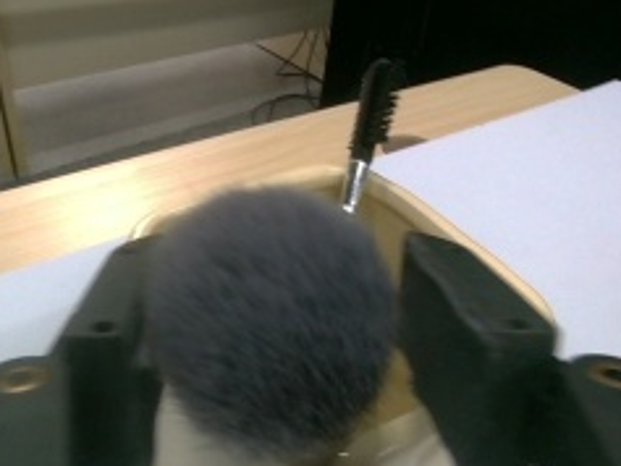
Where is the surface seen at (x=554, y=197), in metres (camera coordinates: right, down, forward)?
(0.155, -0.023, 0.392)

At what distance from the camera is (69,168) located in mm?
1472

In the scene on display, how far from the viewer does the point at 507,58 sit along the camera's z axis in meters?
1.28

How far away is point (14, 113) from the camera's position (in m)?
1.28

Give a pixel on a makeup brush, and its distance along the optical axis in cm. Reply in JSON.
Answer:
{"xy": [273, 312], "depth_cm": 6.3}

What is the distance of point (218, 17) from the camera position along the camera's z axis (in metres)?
1.56

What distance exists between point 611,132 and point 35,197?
0.43 meters

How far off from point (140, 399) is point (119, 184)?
315 mm

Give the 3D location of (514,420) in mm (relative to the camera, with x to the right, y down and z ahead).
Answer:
(26, 24, 77)

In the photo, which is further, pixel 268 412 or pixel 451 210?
pixel 451 210

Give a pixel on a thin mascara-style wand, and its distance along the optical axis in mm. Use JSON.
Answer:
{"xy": [368, 126], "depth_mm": 160}

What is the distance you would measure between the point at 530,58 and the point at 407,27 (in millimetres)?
314

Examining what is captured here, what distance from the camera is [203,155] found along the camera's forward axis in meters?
0.41

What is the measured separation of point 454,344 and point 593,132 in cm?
45.4

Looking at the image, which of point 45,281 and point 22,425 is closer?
point 22,425

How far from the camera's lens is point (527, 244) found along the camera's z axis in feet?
1.13

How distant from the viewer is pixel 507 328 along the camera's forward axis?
0.08 meters

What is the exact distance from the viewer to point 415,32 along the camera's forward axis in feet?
4.71

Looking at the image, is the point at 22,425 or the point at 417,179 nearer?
the point at 22,425
